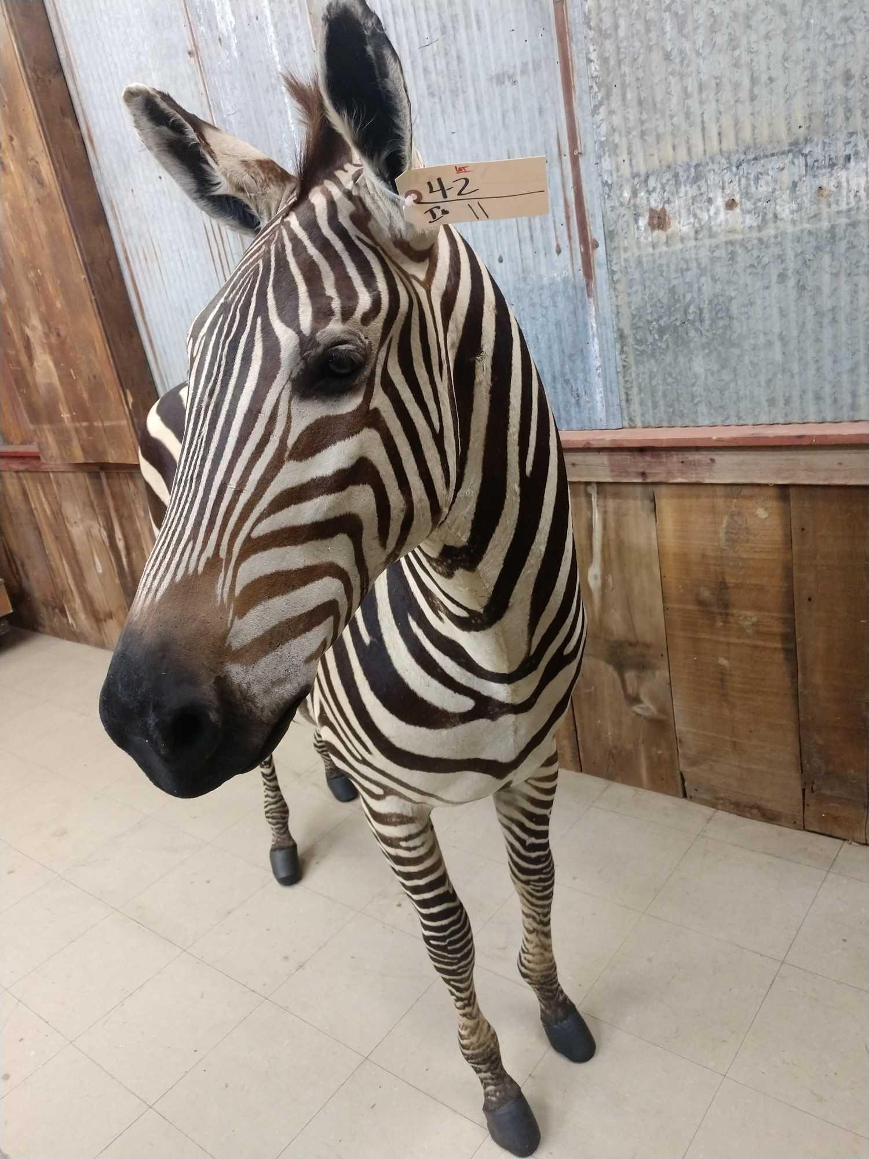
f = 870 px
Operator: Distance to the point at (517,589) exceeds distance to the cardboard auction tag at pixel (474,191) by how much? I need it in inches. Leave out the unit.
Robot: 5.8
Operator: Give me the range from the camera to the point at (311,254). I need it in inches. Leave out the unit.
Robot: 26.2
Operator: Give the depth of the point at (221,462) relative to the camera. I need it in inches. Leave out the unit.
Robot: 25.4
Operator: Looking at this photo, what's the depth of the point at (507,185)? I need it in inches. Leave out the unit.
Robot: 28.2
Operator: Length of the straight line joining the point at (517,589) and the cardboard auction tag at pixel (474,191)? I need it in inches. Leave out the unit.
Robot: 13.9
